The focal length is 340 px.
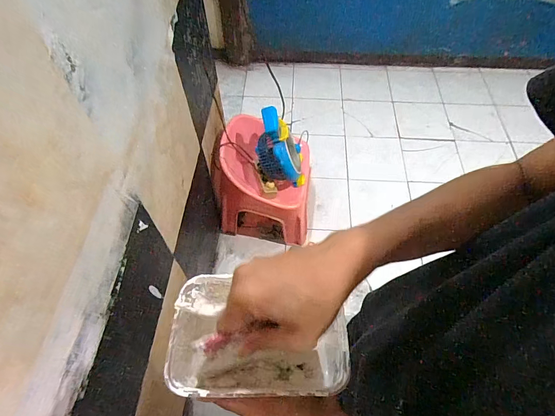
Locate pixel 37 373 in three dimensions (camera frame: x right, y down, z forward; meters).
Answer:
(-0.303, 0.210, 0.428)

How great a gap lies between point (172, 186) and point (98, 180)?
341 millimetres

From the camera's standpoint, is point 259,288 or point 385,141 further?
point 385,141

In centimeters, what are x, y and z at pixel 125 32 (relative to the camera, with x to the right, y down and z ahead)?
(-26.8, -31.1, 59.7)

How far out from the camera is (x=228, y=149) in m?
1.210

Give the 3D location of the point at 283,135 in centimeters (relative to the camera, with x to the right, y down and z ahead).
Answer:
(1.9, -24.7, 114.7)

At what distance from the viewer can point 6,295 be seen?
1.212 feet

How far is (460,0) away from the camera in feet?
5.651

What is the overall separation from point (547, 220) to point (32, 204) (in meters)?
0.551

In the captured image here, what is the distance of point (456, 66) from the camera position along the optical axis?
202.8 centimetres

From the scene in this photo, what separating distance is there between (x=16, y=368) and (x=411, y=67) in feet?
7.244

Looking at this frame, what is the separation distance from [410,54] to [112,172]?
1940 millimetres

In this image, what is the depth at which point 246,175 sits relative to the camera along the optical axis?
1.267 metres

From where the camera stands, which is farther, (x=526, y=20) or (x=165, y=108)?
(x=526, y=20)

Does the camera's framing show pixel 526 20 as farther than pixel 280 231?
Yes

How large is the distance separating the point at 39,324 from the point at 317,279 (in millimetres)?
385

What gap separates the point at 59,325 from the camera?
0.465 meters

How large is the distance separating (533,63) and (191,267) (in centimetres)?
223.8

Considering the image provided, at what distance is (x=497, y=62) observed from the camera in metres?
2.010

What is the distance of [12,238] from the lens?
379mm

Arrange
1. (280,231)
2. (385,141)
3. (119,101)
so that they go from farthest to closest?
(385,141)
(280,231)
(119,101)

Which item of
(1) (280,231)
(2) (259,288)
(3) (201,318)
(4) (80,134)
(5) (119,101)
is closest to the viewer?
(2) (259,288)

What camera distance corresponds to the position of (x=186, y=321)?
1.144ft
